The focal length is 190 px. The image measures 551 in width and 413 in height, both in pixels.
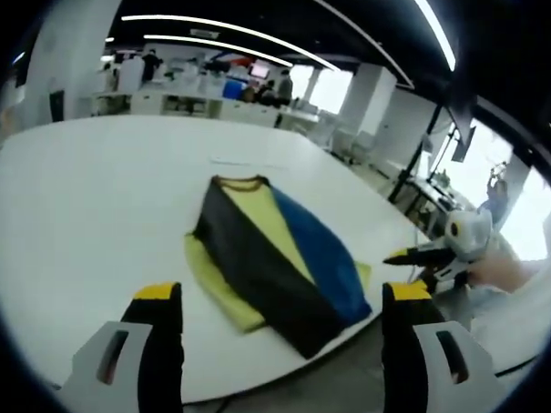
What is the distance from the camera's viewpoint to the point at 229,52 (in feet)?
21.03

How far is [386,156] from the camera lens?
445.6 cm

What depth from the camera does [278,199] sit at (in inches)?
19.07

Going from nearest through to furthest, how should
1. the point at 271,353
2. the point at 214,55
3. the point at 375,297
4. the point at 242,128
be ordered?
1. the point at 271,353
2. the point at 375,297
3. the point at 242,128
4. the point at 214,55

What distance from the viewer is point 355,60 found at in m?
3.78

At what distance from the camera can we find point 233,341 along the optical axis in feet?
0.66

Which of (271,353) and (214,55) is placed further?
(214,55)

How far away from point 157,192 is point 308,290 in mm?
375

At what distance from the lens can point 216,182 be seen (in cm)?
47.8

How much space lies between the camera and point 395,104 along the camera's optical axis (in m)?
3.94

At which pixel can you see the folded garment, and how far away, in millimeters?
(273, 257), 321 millimeters

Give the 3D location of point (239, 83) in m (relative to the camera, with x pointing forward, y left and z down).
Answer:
(2.168, 0.485, -1.637)

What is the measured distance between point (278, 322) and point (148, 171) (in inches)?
18.67

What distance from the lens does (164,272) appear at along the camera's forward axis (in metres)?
0.25

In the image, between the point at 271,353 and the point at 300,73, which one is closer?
the point at 271,353

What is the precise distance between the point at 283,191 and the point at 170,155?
0.38m

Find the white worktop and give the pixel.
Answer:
(73, 199)

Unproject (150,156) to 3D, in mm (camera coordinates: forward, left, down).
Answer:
(500, 392, -156)

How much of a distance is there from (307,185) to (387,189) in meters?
2.20
